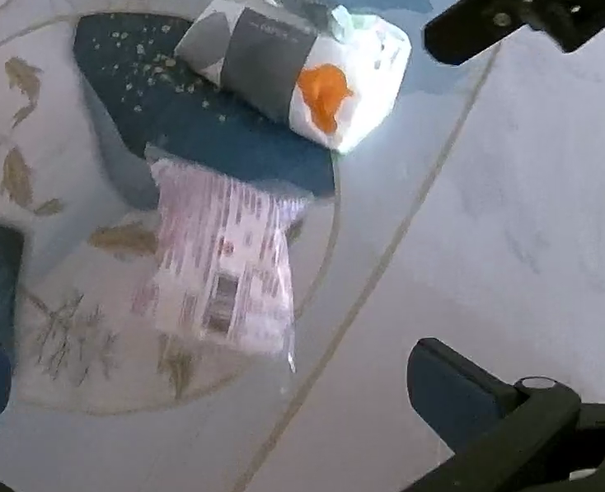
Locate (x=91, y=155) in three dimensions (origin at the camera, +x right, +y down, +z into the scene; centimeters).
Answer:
(-11.3, -4.8, 31.4)

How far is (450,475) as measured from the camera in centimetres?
7.4

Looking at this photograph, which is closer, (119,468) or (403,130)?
(119,468)

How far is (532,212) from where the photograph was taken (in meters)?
0.342

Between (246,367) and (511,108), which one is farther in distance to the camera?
(511,108)

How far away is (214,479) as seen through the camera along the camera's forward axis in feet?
0.843

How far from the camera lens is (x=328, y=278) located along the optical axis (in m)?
0.307

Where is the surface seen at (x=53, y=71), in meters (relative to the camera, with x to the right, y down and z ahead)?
(-0.146, -0.103, 0.332)

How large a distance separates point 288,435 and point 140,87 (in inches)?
8.14

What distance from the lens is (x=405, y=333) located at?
0.301m

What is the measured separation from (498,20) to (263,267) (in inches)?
5.63

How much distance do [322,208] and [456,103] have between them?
4.61 inches

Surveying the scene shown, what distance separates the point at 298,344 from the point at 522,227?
14.7 centimetres

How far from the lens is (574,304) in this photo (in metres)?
0.323

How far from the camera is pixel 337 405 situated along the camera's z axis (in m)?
0.281

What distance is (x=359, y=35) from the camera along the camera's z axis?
0.305m
